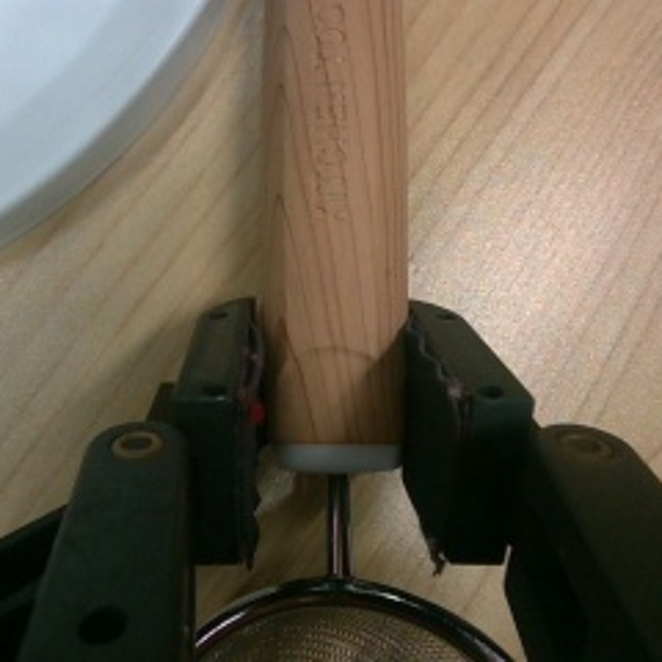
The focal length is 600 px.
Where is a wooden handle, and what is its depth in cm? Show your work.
Location: (332, 95)
Opposite edges: (271, 235), (404, 235)
Span in pixels = 404 - 271 = 133 px
True span ~ 2.0 cm
Distance = focal length * true span / span in pixels = 600 * 2.0 / 133 = 9.0 cm
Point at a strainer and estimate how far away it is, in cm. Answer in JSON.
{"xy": [337, 616], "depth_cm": 8.5}
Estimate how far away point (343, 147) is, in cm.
8.7
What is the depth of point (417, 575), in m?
0.114
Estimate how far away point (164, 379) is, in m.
0.110
